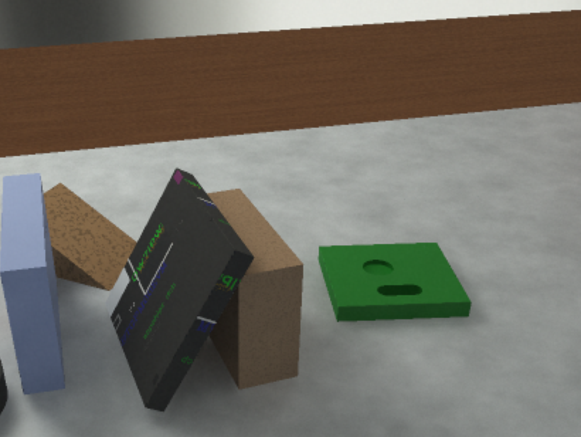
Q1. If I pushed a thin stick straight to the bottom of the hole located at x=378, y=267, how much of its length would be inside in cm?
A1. approx. 0.5 cm

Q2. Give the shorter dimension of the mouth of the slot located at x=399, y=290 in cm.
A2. approx. 1.6 cm

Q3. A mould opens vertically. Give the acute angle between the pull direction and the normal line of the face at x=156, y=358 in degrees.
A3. approx. 59 deg

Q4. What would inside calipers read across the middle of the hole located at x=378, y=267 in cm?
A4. approx. 2.8 cm

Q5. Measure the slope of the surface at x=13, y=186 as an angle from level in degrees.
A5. approx. 0 deg

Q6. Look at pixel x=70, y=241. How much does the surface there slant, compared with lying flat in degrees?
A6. approx. 30 deg

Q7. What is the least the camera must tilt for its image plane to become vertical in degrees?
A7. approx. 27 deg

